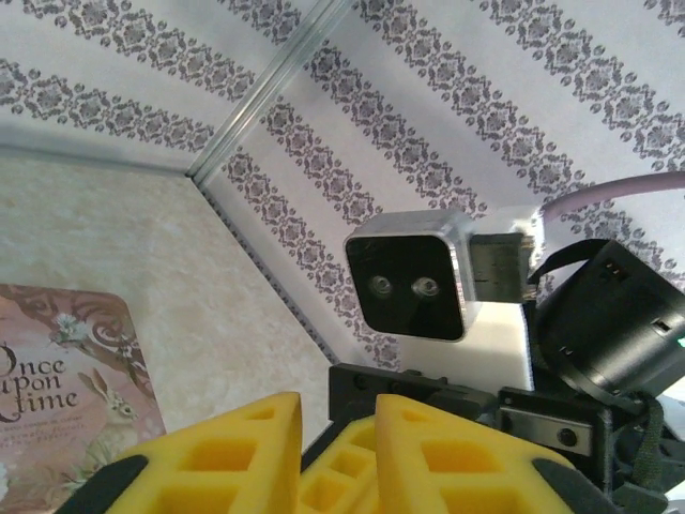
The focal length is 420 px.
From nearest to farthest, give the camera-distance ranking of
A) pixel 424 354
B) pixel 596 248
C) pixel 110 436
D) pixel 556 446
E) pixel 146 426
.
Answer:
pixel 556 446 < pixel 424 354 < pixel 596 248 < pixel 110 436 < pixel 146 426

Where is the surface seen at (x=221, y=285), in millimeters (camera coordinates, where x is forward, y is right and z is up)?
(680, -185, -40)

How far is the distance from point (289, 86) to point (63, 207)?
0.464m

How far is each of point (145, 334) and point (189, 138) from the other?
1.496 ft

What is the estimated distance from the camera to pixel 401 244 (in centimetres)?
14.4

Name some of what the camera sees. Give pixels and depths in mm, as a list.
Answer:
- flat pink tin (64, 375): 314 mm

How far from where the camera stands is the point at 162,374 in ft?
1.580

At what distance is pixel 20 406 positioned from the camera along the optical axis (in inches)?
11.01

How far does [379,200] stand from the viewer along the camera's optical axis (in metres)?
0.764

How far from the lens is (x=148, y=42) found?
1.969 feet

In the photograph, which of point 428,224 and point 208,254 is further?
point 208,254

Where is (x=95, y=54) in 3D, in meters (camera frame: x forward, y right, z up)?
(0.561, -0.323, 0.278)

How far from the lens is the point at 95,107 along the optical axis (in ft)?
2.052

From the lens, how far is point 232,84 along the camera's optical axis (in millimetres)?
776

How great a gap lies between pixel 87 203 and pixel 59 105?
0.143 meters

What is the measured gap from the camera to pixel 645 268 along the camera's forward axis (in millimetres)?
177

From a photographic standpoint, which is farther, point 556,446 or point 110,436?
point 110,436

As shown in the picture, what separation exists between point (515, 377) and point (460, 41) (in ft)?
2.228
